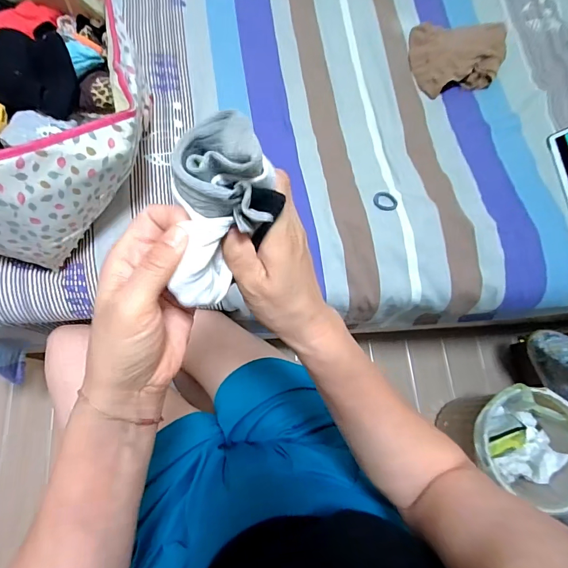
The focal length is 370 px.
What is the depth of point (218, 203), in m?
0.20
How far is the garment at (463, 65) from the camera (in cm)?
75.2
